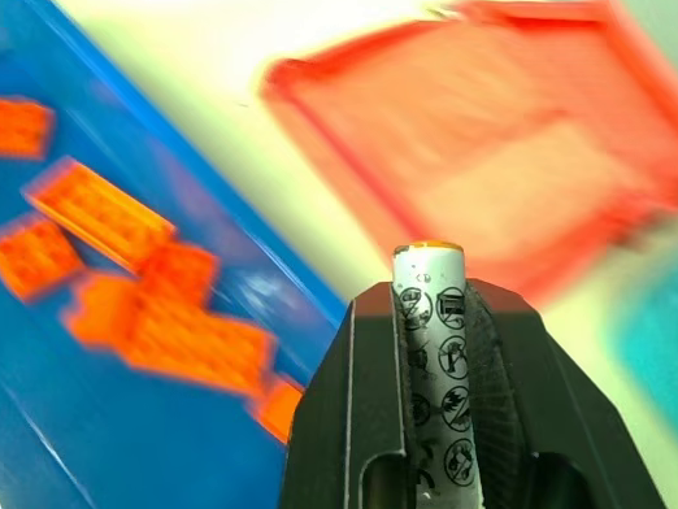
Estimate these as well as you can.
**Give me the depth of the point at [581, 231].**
about 31.9 cm

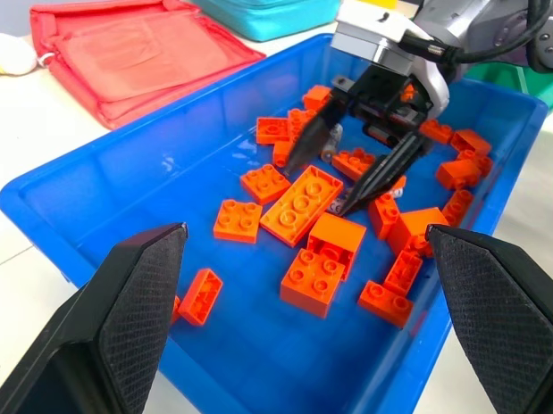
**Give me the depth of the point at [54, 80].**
about 40.7 cm

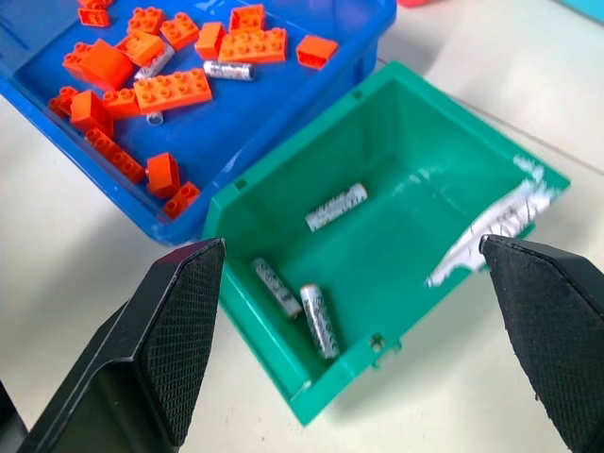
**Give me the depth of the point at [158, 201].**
about 29.0 cm

